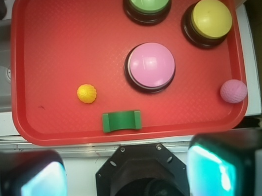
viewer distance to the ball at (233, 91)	0.26 m.
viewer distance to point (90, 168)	0.28 m.
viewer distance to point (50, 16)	0.29 m.
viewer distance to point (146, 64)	0.26 m.
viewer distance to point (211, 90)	0.29 m.
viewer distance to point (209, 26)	0.27 m.
